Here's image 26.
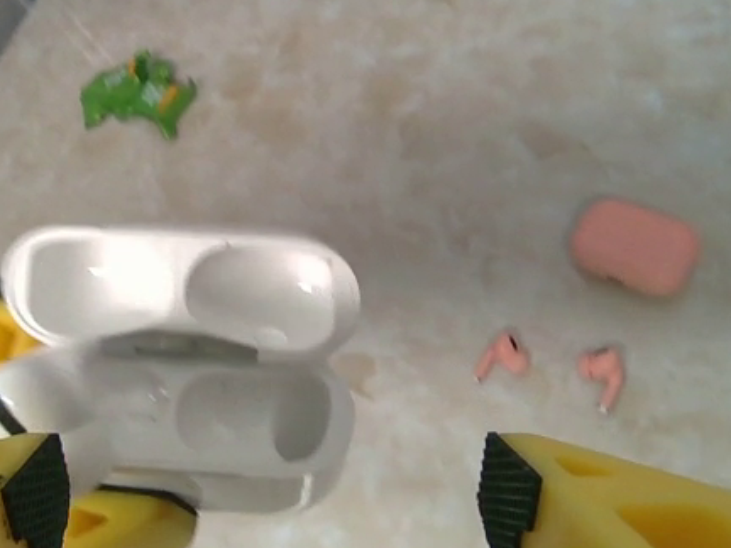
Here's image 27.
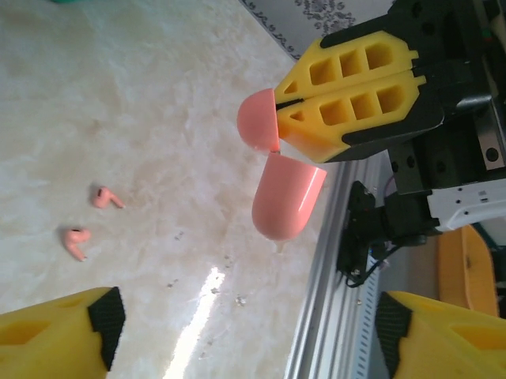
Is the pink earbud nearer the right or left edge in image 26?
right
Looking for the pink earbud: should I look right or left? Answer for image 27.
left
